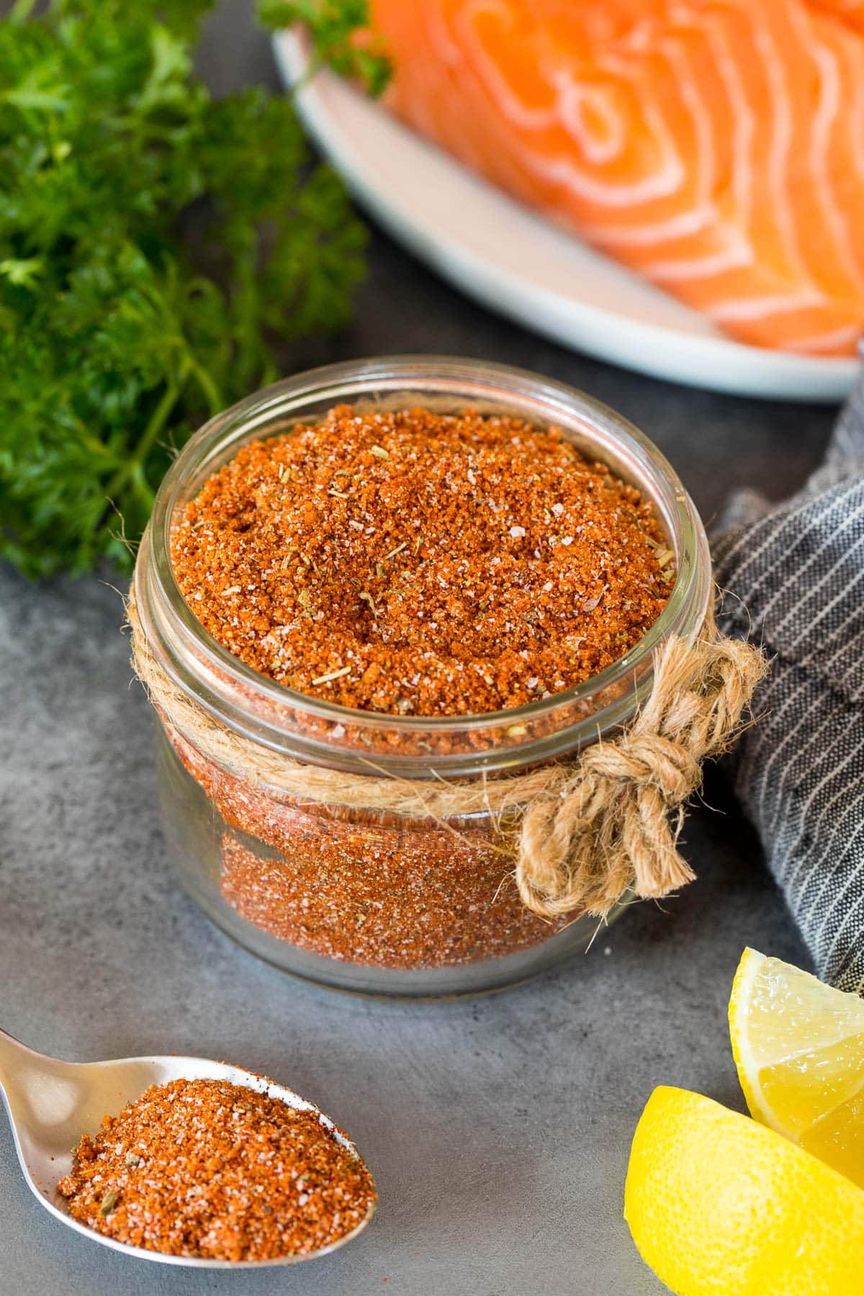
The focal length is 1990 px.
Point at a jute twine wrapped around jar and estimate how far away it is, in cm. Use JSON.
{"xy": [547, 803], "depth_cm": 24.8}
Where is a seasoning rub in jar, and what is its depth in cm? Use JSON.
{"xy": [399, 662], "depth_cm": 25.0}
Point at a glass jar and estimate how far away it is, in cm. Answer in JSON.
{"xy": [368, 855], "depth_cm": 25.3}
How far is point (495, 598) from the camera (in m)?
0.257
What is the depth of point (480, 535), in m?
0.264
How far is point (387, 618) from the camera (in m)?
0.255
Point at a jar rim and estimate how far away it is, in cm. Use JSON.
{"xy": [407, 732], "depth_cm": 24.3}
